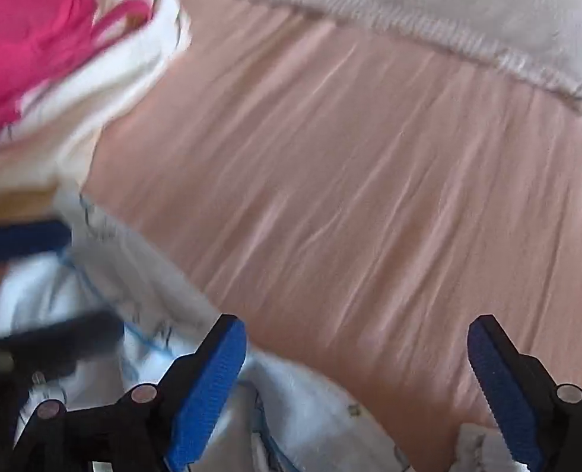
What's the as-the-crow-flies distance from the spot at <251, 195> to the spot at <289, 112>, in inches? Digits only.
2.3

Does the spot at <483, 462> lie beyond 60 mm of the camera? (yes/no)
Yes

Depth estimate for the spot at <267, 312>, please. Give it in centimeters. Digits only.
16.2

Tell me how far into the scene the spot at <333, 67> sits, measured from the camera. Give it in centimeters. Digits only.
22.5

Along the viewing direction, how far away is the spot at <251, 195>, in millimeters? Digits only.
188

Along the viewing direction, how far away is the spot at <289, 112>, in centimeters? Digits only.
20.9

